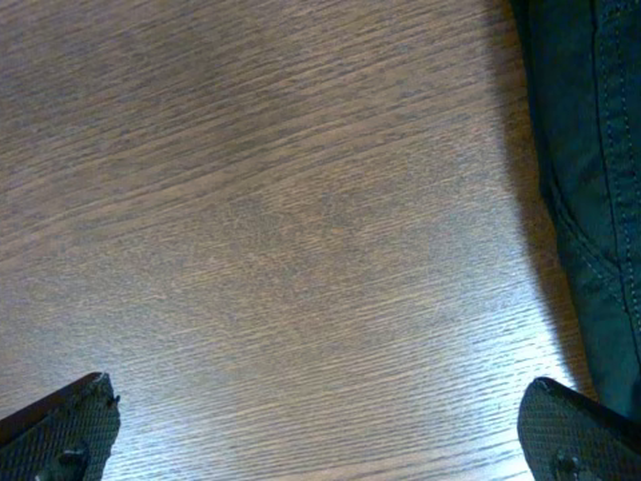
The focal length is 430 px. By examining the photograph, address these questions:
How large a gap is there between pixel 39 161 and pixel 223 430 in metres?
0.155

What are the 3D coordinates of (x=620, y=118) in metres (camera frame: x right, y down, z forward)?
(0.111, -0.045, 0.159)

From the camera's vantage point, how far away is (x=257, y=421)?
0.694 feet

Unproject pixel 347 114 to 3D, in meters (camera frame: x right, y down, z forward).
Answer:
(0.012, -0.053, 0.182)

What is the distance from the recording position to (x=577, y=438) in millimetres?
76

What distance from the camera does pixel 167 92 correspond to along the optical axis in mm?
186

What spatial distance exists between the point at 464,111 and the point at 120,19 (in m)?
0.150

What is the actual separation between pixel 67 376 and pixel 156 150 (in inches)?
4.86

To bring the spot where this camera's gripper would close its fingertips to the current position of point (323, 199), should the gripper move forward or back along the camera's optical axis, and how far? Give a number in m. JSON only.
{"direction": "forward", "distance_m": 0.095}

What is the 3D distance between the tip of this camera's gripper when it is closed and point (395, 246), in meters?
0.107

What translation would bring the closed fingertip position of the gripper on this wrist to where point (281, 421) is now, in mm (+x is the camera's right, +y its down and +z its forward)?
(-18, 54, 116)

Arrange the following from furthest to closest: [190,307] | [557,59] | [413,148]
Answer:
[190,307] → [413,148] → [557,59]

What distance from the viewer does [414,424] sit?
8.08 inches

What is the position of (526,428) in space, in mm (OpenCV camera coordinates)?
(45, 41, 94)

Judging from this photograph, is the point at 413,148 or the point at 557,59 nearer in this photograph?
the point at 557,59

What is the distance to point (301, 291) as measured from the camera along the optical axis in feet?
0.650

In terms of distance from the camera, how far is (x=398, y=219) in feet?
0.619

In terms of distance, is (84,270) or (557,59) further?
(84,270)

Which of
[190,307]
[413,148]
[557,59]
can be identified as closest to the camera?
[557,59]

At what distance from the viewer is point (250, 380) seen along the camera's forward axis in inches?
8.19

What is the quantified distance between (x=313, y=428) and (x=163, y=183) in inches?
5.33

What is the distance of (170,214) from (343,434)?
5.23 inches

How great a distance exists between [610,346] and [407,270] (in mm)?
87

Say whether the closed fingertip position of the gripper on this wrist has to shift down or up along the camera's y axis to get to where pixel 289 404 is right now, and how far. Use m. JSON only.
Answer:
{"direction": "down", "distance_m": 0.044}

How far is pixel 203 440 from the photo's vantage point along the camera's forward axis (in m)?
0.216

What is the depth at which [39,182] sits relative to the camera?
0.198m
